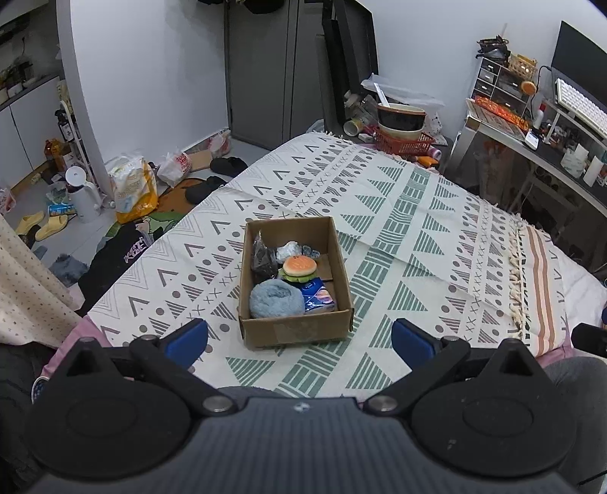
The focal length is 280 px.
Relative to the camera, is the spot at pixel (491,153) nearer than the spot at pixel (371,306)? (yes/no) Answer: No.
Work out how much farther the spot at pixel (99,144) lies from the camera than the spot at pixel (219,398) does. Answer: 95.4 cm.
From the camera, how far is the spot at pixel (506,270)? Answer: 54.8 cm.
Is the spot at pixel (500,352) nearer the camera than the spot at pixel (340,34), or is it the reverse? Answer: The spot at pixel (500,352).
In the actual world, the spot at pixel (371,306) is how far from the spot at pixel (491,153)? Answer: 89.4 cm.
How long would a straight line from the spot at pixel (340,34) to the spot at pixel (99,144) be? Answer: 114.7 cm.
How far off is the spot at pixel (506,270) from the spot at pixel (500,352)? Answer: 64.1 cm.
